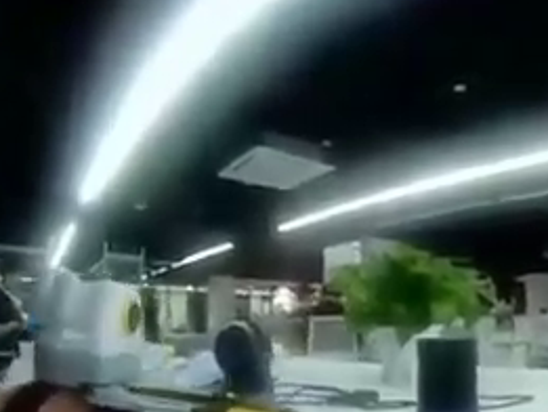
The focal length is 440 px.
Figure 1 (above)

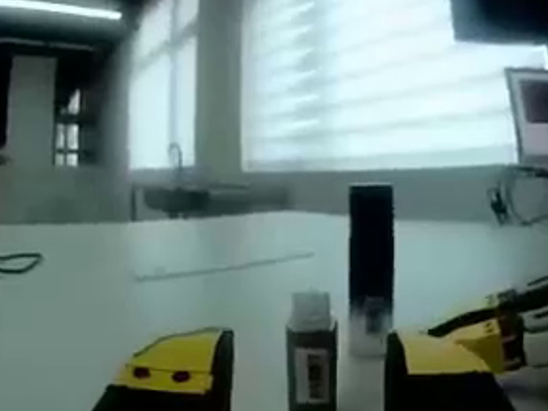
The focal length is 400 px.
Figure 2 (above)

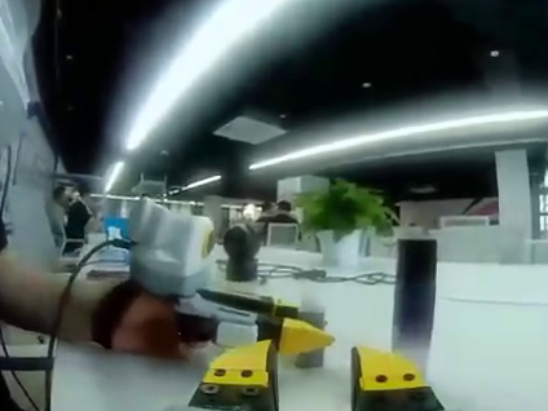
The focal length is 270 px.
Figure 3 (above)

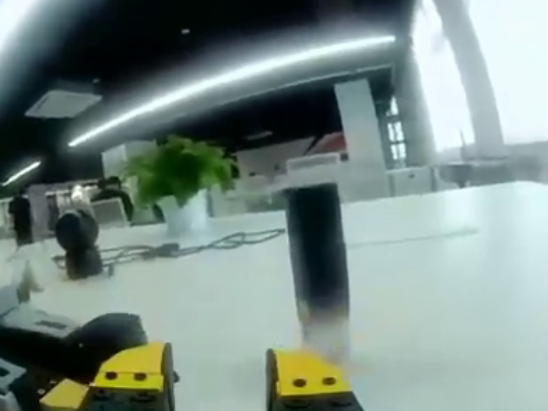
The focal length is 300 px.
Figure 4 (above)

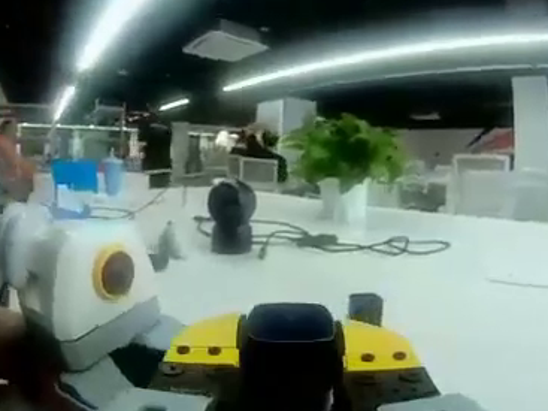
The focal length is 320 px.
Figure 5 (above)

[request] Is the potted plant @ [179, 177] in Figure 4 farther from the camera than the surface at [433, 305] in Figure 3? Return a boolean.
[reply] True
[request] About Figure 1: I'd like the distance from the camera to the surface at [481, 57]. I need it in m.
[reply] 2.58 metres
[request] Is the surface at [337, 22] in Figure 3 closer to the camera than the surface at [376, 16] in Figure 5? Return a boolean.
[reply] True
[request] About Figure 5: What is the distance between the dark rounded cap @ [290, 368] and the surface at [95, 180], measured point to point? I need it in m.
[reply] 1.47 metres
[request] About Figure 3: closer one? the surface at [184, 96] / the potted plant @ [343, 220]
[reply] The potted plant @ [343, 220]
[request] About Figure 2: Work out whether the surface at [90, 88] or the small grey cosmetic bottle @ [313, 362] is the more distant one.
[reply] The surface at [90, 88]
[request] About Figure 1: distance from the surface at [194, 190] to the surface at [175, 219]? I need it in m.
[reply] 0.77 metres
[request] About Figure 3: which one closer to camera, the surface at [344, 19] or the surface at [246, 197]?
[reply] The surface at [344, 19]
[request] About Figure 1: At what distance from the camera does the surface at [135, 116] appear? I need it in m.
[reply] 3.54 metres
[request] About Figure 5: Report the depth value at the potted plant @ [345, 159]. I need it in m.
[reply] 0.84 metres
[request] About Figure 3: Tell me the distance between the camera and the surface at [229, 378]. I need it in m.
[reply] 0.08 metres
